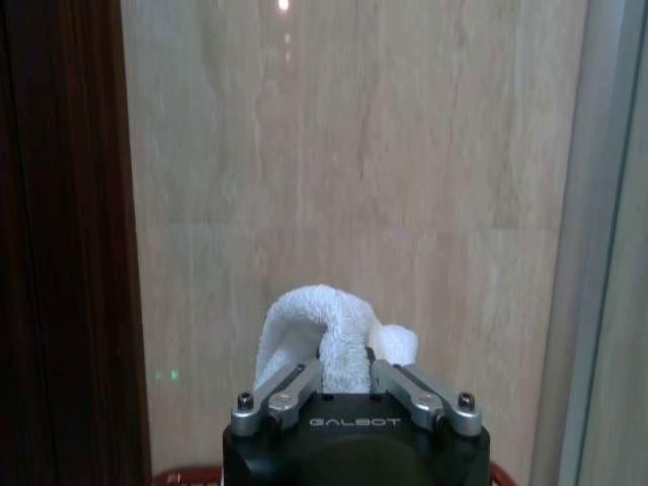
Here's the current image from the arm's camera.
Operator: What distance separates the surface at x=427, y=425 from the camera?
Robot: Approximately 128 millimeters.
